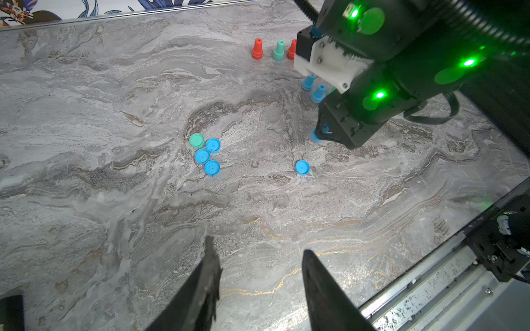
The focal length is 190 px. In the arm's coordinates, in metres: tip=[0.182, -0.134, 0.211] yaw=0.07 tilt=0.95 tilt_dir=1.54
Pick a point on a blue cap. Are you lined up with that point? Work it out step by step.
Blue cap: pixel (212, 167)
Where the gripper would land if lowered straight down: (242, 258)
Error right in the image ~ -0.057 m
Error up in the image ~ 0.132 m
Image right, in the arm's axes = (cos(yaw), sin(yaw)) = (cos(0.07), sin(0.07)) = (0.998, 0.070)
Image up, in the arm's axes = (-sin(yaw), cos(yaw)) = (-0.070, 0.998)
Move = error right * image right + error up * image up = -0.057 * (0.998, 0.070) + 0.132 * (-0.070, 0.998) = (-0.066, 0.128) m
Target = tip + move = (0.182, -0.134) + (-0.066, 0.128) = (0.116, -0.006) m
Distance to move = sqrt((-0.066)**2 + 0.128**2) = 0.144 m
Lined up (within 0.02 m)? 0.144 >= 0.02, so no
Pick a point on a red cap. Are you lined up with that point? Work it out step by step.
Red cap: pixel (256, 51)
Where the gripper would land if lowered straight down: (242, 258)
Error right in the image ~ 0.016 m
Error up in the image ~ 0.409 m
Image right, in the arm's axes = (cos(yaw), sin(yaw)) = (cos(0.07), sin(0.07)) = (0.998, 0.070)
Image up, in the arm's axes = (-sin(yaw), cos(yaw)) = (-0.070, 0.998)
Move = error right * image right + error up * image up = 0.016 * (0.998, 0.070) + 0.409 * (-0.070, 0.998) = (-0.013, 0.409) m
Target = tip + move = (0.182, -0.134) + (-0.013, 0.409) = (0.169, 0.275) m
Distance to move = sqrt((-0.013)**2 + 0.409**2) = 0.409 m
Lined up (within 0.02 m)? 0.409 >= 0.02, so no
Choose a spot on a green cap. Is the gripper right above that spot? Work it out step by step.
Green cap: pixel (196, 139)
Where the gripper would land if lowered straight down: (242, 258)
Error right in the image ~ -0.093 m
Error up in the image ~ 0.182 m
Image right, in the arm's axes = (cos(yaw), sin(yaw)) = (cos(0.07), sin(0.07)) = (0.998, 0.070)
Image up, in the arm's axes = (-sin(yaw), cos(yaw)) = (-0.070, 0.998)
Move = error right * image right + error up * image up = -0.093 * (0.998, 0.070) + 0.182 * (-0.070, 0.998) = (-0.106, 0.175) m
Target = tip + move = (0.182, -0.134) + (-0.106, 0.175) = (0.076, 0.041) m
Distance to move = sqrt((-0.106)**2 + 0.175**2) = 0.205 m
Lined up (within 0.02 m)? 0.205 >= 0.02, so no
